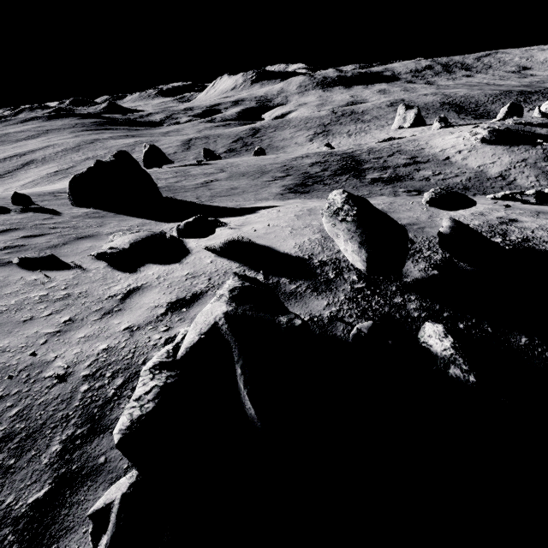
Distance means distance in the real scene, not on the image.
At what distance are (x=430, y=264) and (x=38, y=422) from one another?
17.7 ft

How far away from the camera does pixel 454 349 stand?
2.86 meters

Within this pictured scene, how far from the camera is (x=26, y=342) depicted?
10.5 feet

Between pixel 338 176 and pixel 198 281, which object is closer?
pixel 198 281

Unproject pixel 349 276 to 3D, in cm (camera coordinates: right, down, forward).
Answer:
(118, 5, 426)

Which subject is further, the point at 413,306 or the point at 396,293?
the point at 396,293

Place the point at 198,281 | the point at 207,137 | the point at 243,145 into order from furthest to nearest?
the point at 207,137, the point at 243,145, the point at 198,281

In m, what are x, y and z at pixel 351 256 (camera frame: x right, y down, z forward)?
(1.12, -0.25, 3.96)

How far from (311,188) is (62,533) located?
15076 millimetres

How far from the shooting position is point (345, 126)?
71500 millimetres

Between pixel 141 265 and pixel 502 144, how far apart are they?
3060 centimetres

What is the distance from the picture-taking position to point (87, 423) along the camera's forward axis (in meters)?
2.34

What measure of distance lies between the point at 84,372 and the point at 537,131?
3883cm

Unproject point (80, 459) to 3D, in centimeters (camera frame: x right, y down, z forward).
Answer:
(-148, 142, 211)

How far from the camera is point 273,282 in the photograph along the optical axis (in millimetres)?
4238

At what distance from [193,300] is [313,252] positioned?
250cm

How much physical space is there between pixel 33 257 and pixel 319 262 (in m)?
5.46

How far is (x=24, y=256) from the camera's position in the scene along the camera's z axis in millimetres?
5312

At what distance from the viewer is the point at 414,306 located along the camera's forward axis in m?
3.48

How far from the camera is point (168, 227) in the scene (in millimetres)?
8211

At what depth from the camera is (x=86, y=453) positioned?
2.14 meters

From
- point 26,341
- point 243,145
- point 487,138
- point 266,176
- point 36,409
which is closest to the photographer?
point 36,409

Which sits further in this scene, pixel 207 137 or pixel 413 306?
pixel 207 137
